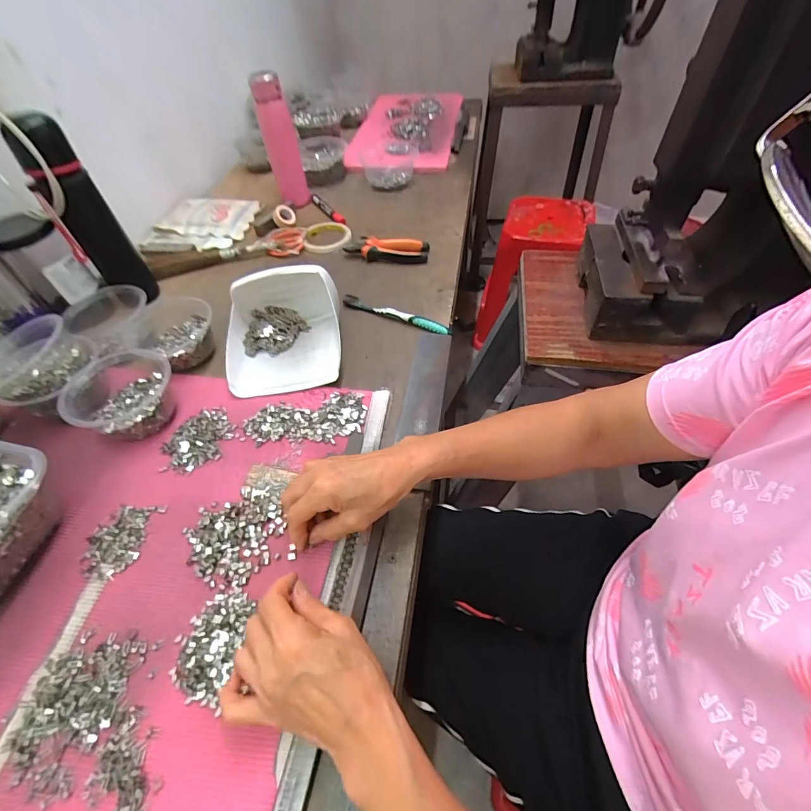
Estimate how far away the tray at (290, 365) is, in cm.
54.4
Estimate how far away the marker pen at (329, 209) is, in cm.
83.8
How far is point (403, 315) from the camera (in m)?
0.603
